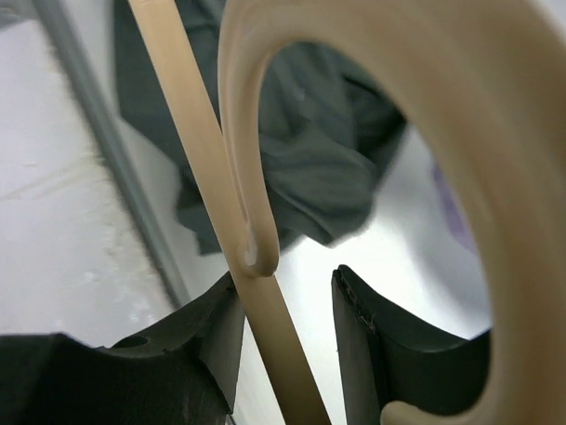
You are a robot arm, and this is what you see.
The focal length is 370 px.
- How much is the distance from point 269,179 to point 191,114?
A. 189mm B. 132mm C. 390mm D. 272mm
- B
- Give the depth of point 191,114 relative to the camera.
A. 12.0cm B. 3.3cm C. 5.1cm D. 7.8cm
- A
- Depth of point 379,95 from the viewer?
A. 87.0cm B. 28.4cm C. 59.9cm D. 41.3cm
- B
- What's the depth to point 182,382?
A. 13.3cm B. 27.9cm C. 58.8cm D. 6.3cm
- D
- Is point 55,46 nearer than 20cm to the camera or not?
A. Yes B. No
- B
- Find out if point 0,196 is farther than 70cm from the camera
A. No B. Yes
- A
